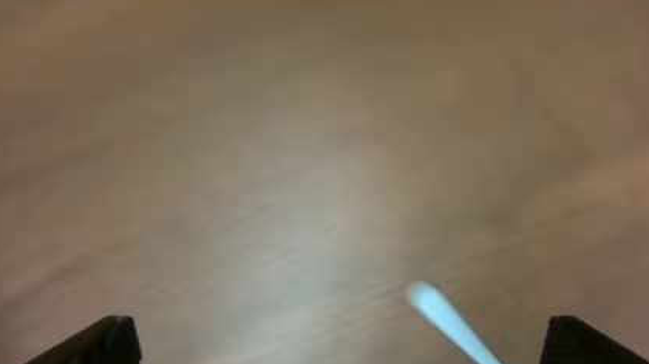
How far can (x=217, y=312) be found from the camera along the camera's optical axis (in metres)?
0.410

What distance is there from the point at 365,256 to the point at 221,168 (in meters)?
0.143

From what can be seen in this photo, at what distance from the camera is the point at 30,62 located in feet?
1.538

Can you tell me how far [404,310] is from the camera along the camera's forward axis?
1.300 ft

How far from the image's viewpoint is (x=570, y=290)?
38.7 centimetres

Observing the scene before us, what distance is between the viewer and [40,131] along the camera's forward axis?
45.4 cm

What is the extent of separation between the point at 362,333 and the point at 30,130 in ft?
1.134

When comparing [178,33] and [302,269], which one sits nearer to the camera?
[302,269]

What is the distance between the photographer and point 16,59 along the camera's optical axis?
1.545 feet

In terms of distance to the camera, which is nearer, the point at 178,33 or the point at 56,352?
the point at 56,352

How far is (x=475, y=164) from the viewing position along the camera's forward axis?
413 millimetres

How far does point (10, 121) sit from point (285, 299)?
0.302 meters

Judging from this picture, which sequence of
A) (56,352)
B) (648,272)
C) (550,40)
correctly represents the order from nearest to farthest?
(56,352) → (648,272) → (550,40)

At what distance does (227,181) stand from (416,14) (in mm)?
223

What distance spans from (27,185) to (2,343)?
133 mm

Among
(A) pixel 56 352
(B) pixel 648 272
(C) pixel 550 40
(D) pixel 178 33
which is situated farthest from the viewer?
(D) pixel 178 33

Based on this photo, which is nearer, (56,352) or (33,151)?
(56,352)

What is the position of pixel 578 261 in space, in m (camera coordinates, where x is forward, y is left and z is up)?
(0.390, -0.199, -0.062)

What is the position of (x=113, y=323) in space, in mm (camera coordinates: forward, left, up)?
(89, 37, -25)

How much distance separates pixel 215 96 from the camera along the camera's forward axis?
0.446 m

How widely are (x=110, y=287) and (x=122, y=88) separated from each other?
0.578ft

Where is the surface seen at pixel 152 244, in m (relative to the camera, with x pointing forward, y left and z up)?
(0.425, 0.144, -0.052)

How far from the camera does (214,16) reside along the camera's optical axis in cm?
46.1
